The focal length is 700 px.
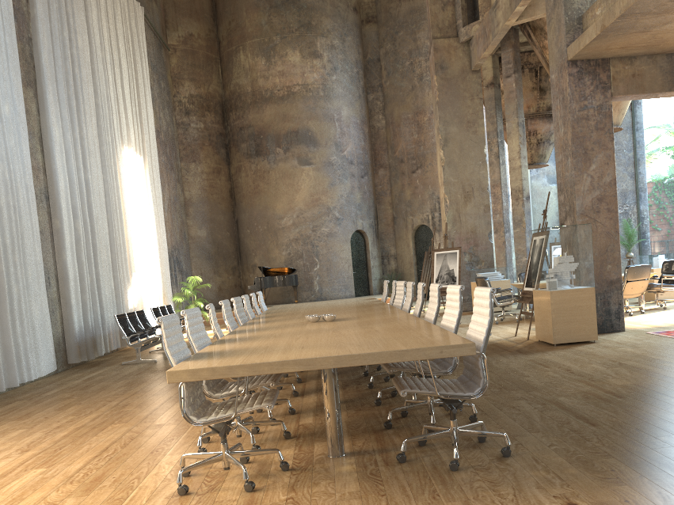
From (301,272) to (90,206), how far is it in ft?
35.1

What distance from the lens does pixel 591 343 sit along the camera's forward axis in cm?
887

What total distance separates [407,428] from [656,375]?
2.70 m

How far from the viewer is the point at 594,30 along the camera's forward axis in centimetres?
894

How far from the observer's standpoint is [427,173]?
935 inches

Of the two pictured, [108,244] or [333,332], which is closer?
[333,332]

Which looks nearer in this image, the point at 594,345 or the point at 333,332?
the point at 333,332

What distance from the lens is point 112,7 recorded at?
1640 cm

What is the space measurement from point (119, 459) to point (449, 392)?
2.49m

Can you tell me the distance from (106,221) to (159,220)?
450cm

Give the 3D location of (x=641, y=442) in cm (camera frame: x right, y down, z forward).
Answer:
(185, 115, 408)

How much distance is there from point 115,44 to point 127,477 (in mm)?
13889

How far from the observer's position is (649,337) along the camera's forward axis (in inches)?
350

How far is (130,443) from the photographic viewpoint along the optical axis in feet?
17.6

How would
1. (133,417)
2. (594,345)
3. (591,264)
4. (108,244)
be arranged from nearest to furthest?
(133,417) → (594,345) → (108,244) → (591,264)

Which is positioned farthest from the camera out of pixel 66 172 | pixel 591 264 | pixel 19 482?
pixel 591 264

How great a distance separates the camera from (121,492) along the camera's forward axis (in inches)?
159

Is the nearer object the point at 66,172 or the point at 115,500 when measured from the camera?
the point at 115,500

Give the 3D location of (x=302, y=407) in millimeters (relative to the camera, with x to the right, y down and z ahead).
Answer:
(-318, 1407, 6241)

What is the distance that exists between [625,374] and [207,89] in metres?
20.3

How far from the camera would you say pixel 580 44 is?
940 centimetres

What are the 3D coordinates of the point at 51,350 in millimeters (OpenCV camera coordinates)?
(-4302, 1484, 10578)

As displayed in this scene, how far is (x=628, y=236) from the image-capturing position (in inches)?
616
